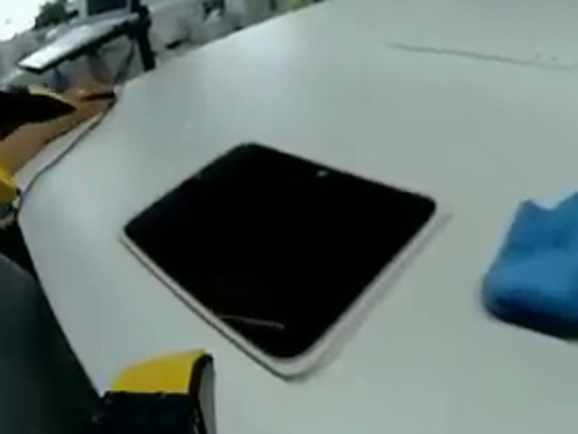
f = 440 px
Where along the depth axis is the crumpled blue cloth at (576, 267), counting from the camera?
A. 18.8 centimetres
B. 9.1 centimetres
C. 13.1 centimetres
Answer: A. 18.8 centimetres
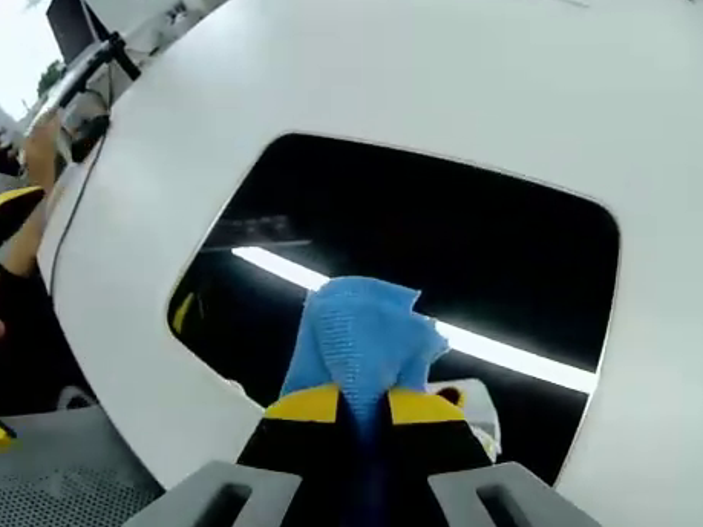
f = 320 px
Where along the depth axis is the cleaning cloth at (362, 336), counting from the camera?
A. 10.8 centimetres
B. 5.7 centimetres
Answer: A. 10.8 centimetres
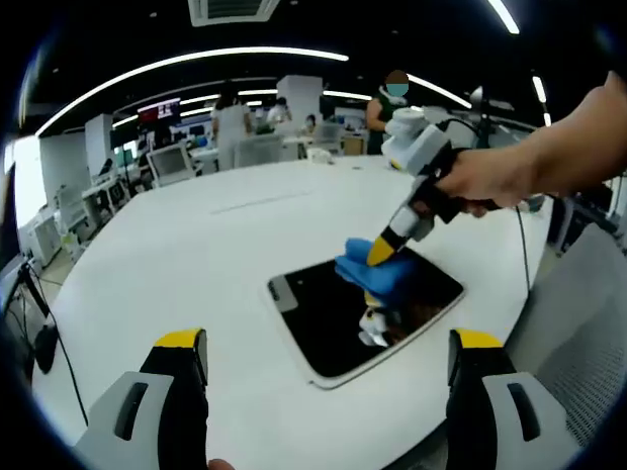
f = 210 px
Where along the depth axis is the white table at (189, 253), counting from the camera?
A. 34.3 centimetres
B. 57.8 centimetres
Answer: A. 34.3 centimetres
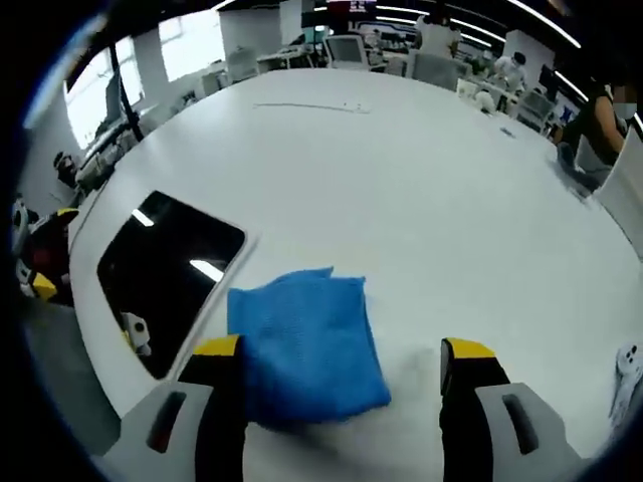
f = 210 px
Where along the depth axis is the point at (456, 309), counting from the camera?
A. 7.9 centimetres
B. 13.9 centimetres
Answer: B. 13.9 centimetres
